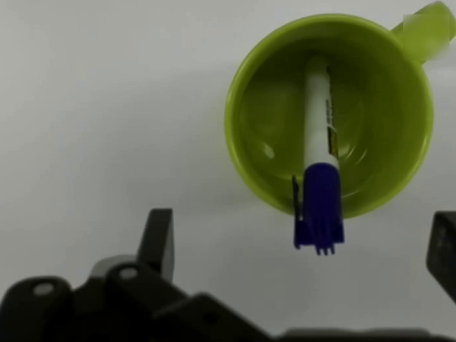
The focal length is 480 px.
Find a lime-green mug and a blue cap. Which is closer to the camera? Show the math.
Lime-green mug: at (376, 56), depth ≈ 22.2 cm
Blue cap: at (318, 231), depth ≈ 18.6 cm
Depths: 18.6 < 22.2
Answer: blue cap
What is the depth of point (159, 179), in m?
0.30
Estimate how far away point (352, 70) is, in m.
0.27
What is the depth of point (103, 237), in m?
0.31
